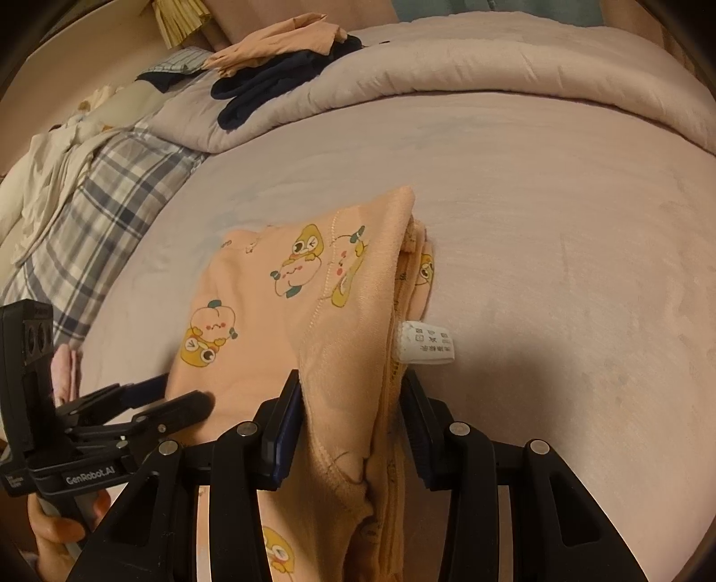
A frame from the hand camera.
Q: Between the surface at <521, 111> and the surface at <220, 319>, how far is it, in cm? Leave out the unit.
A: 37.6
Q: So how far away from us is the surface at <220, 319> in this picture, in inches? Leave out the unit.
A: 6.6
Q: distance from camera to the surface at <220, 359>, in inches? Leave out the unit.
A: 6.0
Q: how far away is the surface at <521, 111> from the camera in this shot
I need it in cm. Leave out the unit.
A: 21.9
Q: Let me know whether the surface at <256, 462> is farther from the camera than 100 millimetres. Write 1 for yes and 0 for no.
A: 0
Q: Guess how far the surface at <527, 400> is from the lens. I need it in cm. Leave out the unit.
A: 9.9
